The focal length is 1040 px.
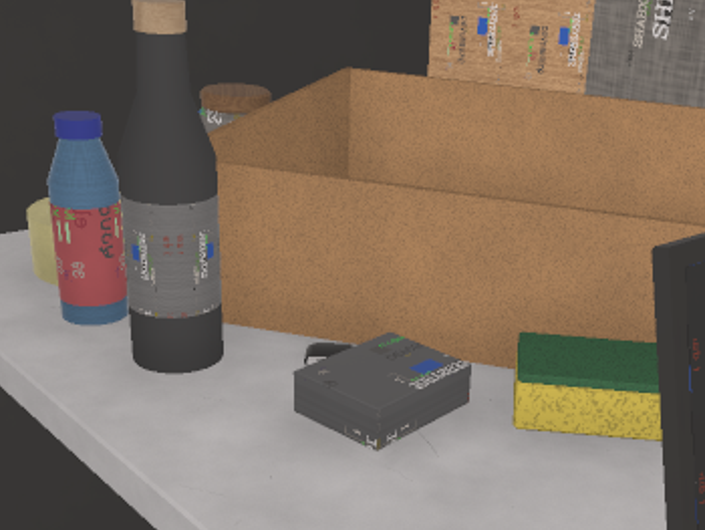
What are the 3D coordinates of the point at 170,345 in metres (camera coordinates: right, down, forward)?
(-0.118, 0.053, 0.695)

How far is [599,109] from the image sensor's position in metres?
1.031

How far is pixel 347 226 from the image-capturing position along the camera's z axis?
72.4cm

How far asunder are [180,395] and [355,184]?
18.1 centimetres

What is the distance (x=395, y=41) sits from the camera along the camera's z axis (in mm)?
1483

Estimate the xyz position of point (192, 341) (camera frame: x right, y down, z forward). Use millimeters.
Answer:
(-104, 51, 697)

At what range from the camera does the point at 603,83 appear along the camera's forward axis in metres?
1.363

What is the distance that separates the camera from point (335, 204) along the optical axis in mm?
722

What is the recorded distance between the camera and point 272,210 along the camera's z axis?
739 millimetres

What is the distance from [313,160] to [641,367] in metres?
0.480

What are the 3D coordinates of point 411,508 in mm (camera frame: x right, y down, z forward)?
(32, 131, 553)

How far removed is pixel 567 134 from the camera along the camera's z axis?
3.443ft

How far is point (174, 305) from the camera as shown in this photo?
685mm

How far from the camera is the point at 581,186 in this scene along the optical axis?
106.1cm
